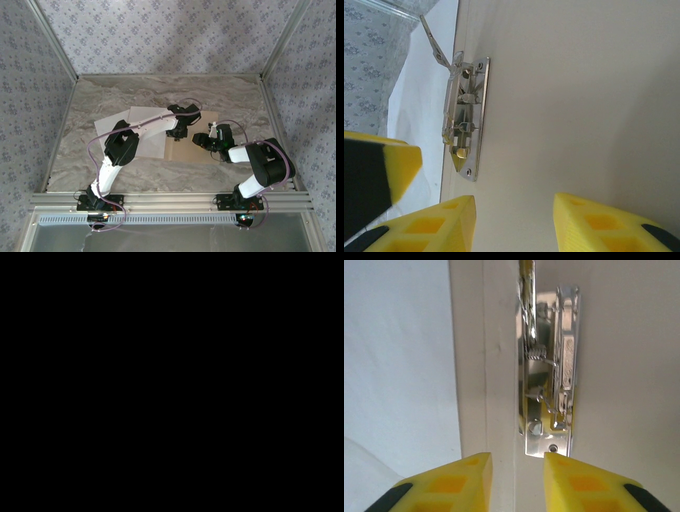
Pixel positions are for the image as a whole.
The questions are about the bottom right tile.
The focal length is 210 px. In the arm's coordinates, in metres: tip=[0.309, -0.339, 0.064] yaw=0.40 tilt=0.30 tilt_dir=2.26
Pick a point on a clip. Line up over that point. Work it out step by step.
Clip: at (551, 375)
Going straight down, the gripper lands at: (523, 429)
Offset right in the picture ≈ 0.018 m
Offset up in the picture ≈ 0.035 m
Picture right, in the arm's axes = (cos(yaw), sin(yaw)) = (cos(0.40), sin(0.40)) = (0.921, 0.389)
Picture up, in the arm's axes = (-sin(yaw), cos(yaw)) = (-0.389, 0.921)
Move = offset right × picture right + offset up × picture up = 0.018 × (0.921, 0.389) + 0.035 × (-0.389, 0.921) = (0.003, 0.039) m
Target = tip + move = (0.309, -0.339) + (0.003, 0.039) = (0.312, -0.300) m
Distance to move = √(0.003² + 0.039²) = 0.039 m
Lined up before the move (within 0.02 m)? 0.039 ≥ 0.02, so no
